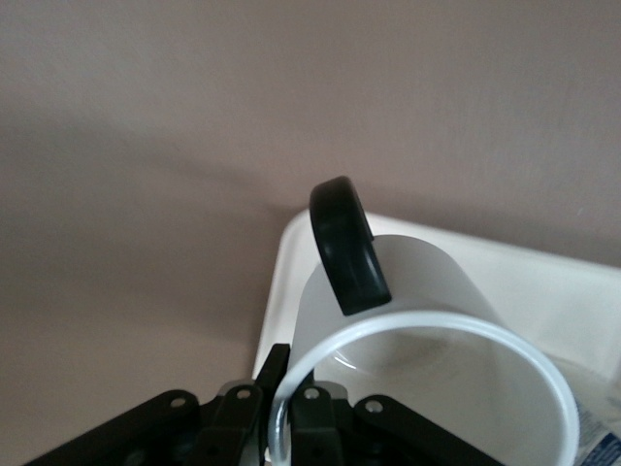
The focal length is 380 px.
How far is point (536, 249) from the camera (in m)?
0.286
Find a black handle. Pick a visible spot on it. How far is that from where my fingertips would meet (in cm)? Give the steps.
Where the fingertips would meet: at (290, 379), depth ≈ 16.4 cm
Black handle: at (347, 244), depth ≈ 11.2 cm
Ahead = object depth - fingertip depth = 11.2 - 16.4 = -5.2 cm
Right of the fingertips ≈ 2.0 cm
Down from the fingertips ≈ -6.0 cm
Straight-line distance = sqrt(ahead^2 + right^2 + down^2) = sqrt((-5.2)^2 + 2.0^2 + (-6.0)^2) = 8.2 cm
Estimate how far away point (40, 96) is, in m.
0.249
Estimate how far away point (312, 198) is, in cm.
12.3
